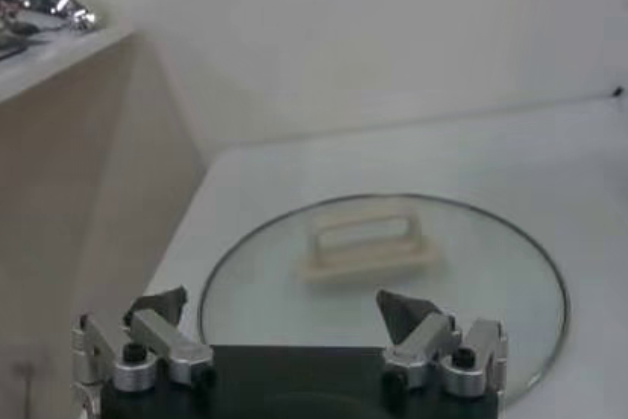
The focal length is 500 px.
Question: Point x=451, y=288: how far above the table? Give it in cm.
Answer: ~0.0 centimetres

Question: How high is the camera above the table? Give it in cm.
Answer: ~27.7 centimetres

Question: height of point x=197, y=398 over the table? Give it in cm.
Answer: ~17.7 centimetres

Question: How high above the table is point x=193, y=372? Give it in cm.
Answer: ~18.0 centimetres

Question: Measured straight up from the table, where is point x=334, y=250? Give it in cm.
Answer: ~3.9 centimetres

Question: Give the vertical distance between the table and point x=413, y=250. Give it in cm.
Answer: ~3.5 centimetres

